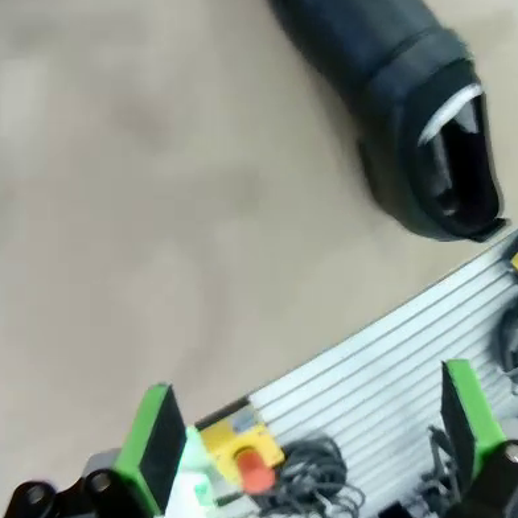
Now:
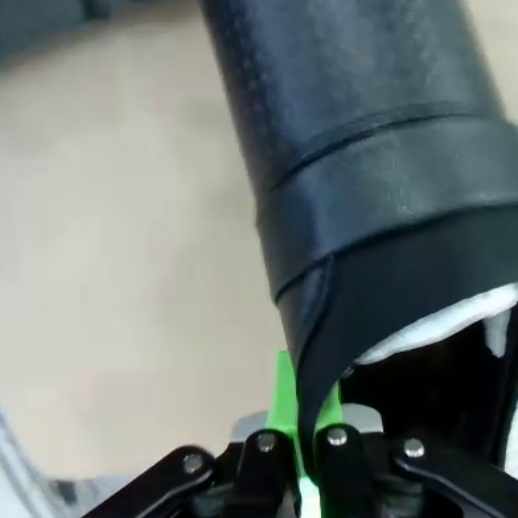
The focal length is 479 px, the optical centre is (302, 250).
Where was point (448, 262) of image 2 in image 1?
moved
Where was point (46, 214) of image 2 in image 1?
out of view
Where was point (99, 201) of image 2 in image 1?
out of view
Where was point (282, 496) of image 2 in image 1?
on the gripper
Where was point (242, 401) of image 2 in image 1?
[64, 427]
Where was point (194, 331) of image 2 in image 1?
out of view
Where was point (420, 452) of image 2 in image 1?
on the gripper
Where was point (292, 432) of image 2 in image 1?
on the gripper
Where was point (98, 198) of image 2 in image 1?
out of view
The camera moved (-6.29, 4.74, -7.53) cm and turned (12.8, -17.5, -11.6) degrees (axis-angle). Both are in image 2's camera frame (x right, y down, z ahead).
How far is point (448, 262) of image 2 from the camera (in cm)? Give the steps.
Same point in image 1: it moved, so can't triangulate
Estimated depth ≈ 9.8 cm
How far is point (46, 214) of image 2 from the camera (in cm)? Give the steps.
Same point in image 1: out of view, so can't triangulate
Estimated depth ≈ 36.1 cm
